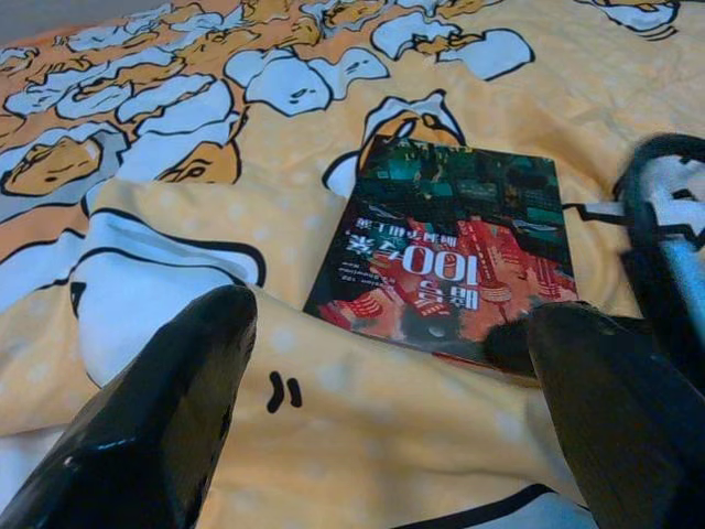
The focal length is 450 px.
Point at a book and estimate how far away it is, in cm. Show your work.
Position in the image: (448, 245)
Opposite edges: (342, 215), (574, 280)
Span in pixels = √((574 - 342)² + (280 - 215)²) = 241 px
Physical span ≈ 13.9 cm
Distance from the camera = focal length · physical span / span in pixels = 450 · 13.9 / 241 = 26.0 cm
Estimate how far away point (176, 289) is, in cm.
20.9
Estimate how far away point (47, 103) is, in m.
0.62
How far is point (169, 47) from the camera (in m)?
0.73
